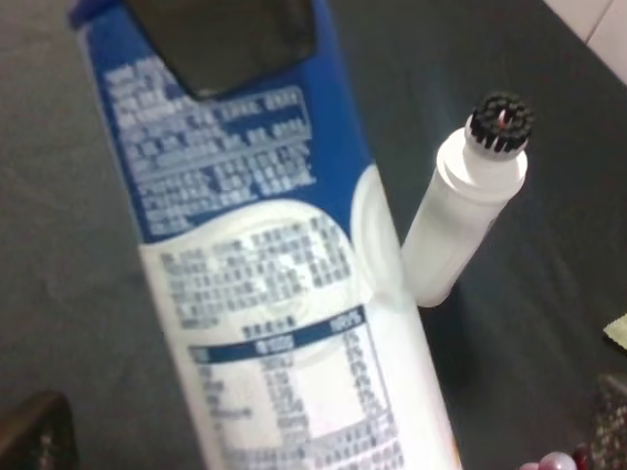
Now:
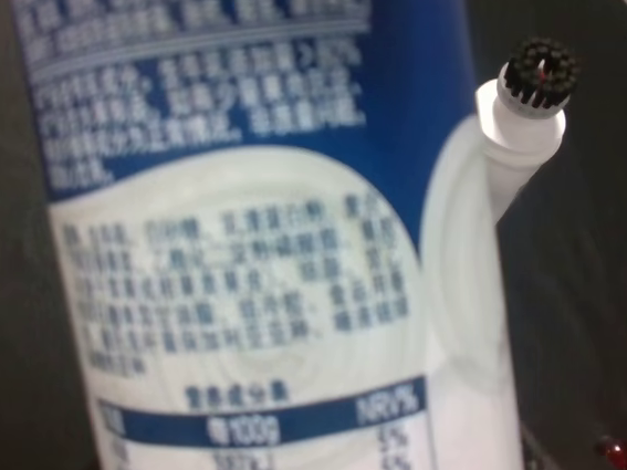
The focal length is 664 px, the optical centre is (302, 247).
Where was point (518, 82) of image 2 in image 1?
[481, 131]
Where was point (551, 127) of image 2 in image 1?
[512, 168]
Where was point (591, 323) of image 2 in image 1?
[568, 342]
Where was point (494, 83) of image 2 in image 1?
[462, 132]
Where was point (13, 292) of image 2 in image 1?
[42, 328]
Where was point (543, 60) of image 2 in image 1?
[503, 111]
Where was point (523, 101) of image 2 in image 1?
[486, 146]
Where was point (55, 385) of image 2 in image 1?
[82, 411]
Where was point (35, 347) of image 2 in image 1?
[64, 377]
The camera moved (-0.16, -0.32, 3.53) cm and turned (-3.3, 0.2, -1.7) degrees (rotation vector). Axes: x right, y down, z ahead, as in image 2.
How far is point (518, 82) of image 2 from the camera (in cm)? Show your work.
In image 1: (481, 131)
Lens distortion: small
With the camera's turn undone = (481, 131) rotated by (3.3, -0.2, 1.7) degrees = (485, 97)
Parallax in x = 485 - 518 = -33 px
Pixels from centre = 485 - 302 = 183 px
Depth = (focal length × move right - pixels from centre × move ahead) / parallax = (664 × (-0.16) - 183 × 3.53) / (-33) = (-106.24 - 645.99) / (-33) = -752.23 / (-33) = 22.8 cm
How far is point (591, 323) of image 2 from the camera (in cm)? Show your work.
In image 1: (568, 342)
Lens distortion: small
With the camera's turn undone = (568, 342) rotated by (3.3, -0.2, 1.7) degrees = (561, 311)
Parallax in x = 561 - 591 = -30 px
Pixels from centre = 561 - 302 = 259 px
Depth = (focal length × move right - pixels from centre × move ahead) / parallax = (664 × (-0.16) - 259 × 3.53) / (-30) = (-106.24 - 914.27) / (-30) = -1020.51 / (-30) = 34.0 cm
